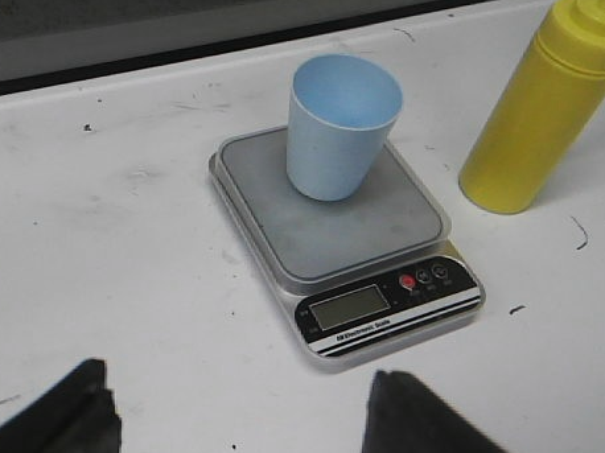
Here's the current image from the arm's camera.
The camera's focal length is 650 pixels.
Operator: Which horizontal direction in the frame should the gripper slide to line up with the cup?
Options: right | left
Robot: right
Operator: Is the bottle within a 20 cm straight-line reach from the fingertips of the gripper?
Options: Yes | No
Robot: No
Operator: Say the robot moves its gripper 70 cm forward in the direction it's pointing. Would the fingertips end up past where they'd be level with the cup?
Options: Yes | No
Robot: Yes
Operator: Which way do you shift the gripper sideways to widen the gap between it and the scale at column 365, row 274?
Options: left | right
Robot: left
Operator: Considering only the image's vertical axis, to reach the scale at column 365, row 274, which way does the cup need to move?
Options: up | down
Robot: down
Operator: Does 18 cm of forward motion overshoot the scale at column 365, row 274, in terms of where the gripper's fingertips end up?
Options: Yes | No
Robot: No
